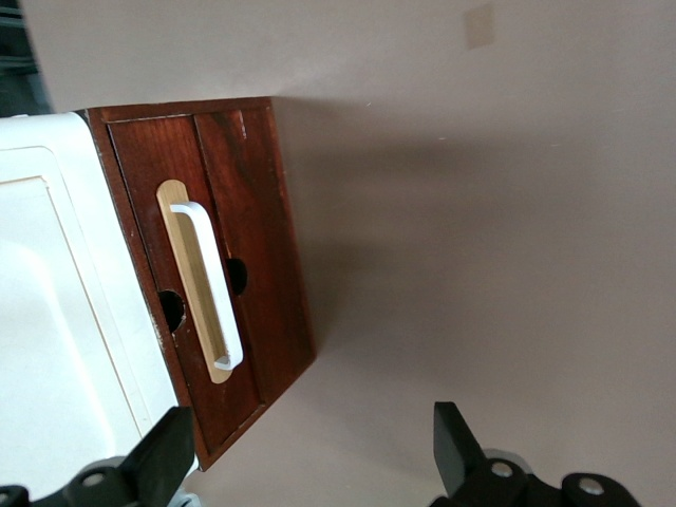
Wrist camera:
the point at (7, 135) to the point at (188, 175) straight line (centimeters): 13.5
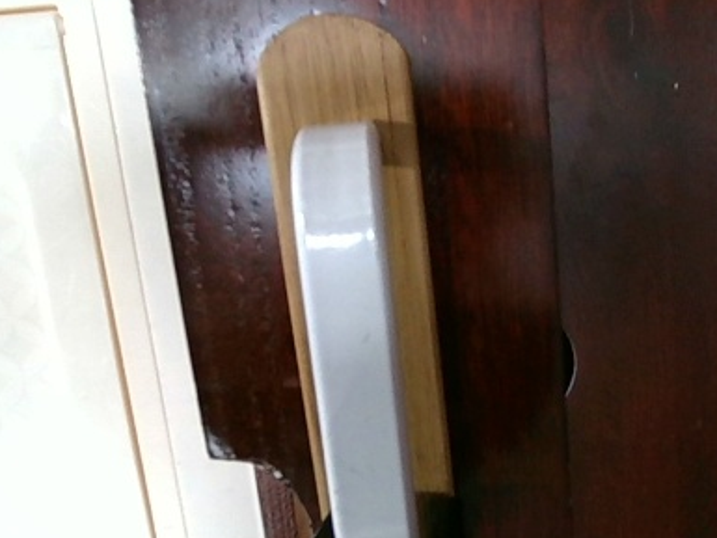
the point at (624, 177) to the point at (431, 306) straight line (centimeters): 12.1
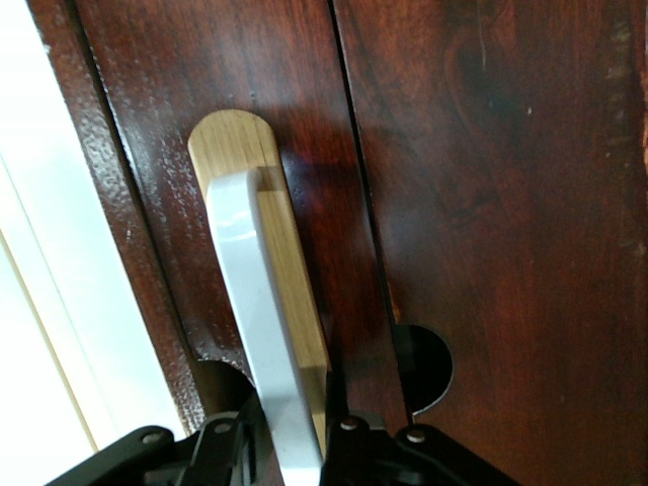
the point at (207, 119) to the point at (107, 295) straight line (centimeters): 7.9
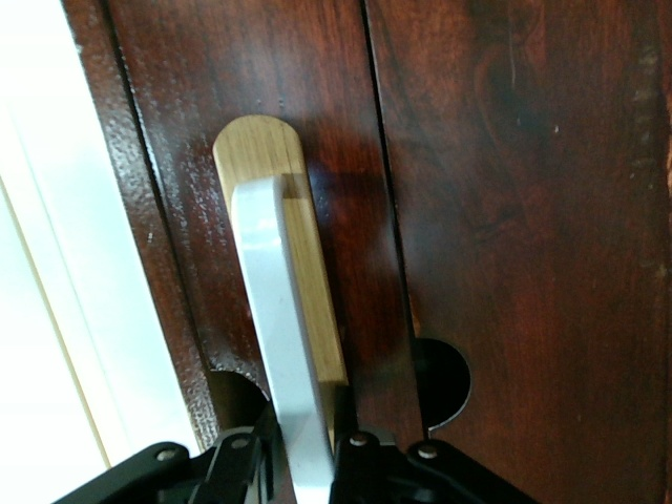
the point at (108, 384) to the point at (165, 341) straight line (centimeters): 3.3
